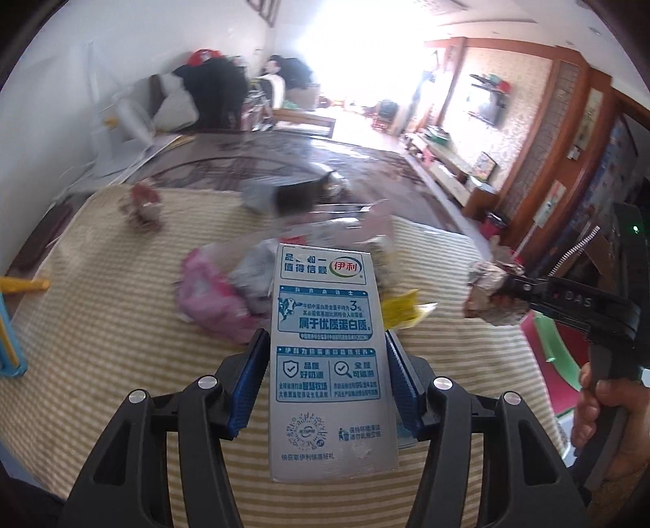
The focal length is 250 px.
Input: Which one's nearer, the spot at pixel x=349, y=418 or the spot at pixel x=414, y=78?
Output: Looks like the spot at pixel x=349, y=418.
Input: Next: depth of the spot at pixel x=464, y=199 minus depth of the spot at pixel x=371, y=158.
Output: The spot at pixel x=464, y=199 sits 66.3 in further back.
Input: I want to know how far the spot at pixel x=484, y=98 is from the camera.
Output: Looks like 83.6 in.
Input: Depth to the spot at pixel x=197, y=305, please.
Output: 7.7 in.
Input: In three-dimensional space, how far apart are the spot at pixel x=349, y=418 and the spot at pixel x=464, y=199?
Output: About 112.1 in apart.
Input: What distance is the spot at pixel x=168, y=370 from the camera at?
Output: I'd estimate 7.0 in.
